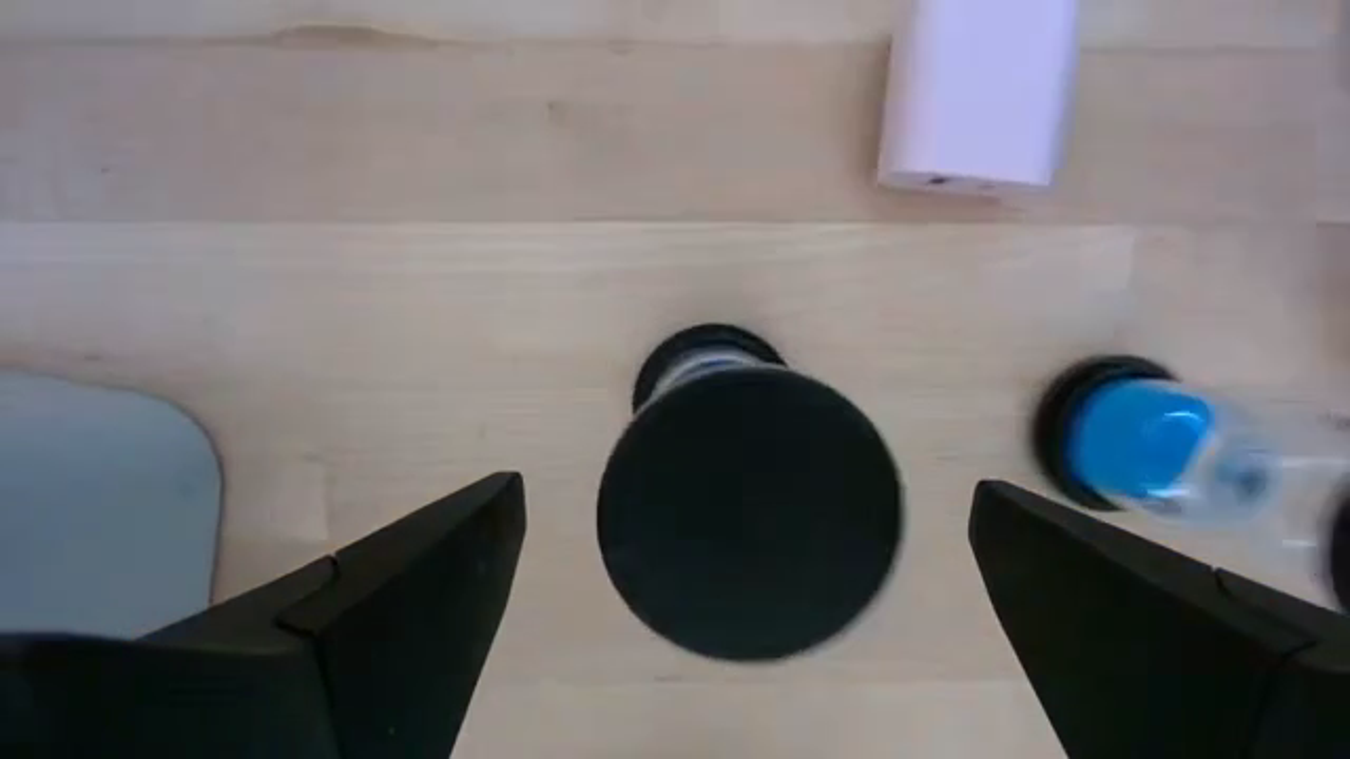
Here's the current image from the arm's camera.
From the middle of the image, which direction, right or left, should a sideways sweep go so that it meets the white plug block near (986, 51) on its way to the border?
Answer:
Right
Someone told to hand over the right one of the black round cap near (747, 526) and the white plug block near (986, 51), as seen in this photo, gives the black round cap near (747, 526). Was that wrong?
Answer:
Yes
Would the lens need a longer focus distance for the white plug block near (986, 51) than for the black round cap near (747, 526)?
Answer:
Yes
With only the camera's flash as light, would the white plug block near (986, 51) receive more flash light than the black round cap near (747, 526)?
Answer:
No
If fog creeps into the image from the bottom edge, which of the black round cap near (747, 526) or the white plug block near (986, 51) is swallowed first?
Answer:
The black round cap
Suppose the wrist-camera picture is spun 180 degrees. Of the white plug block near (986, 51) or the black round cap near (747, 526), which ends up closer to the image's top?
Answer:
The black round cap
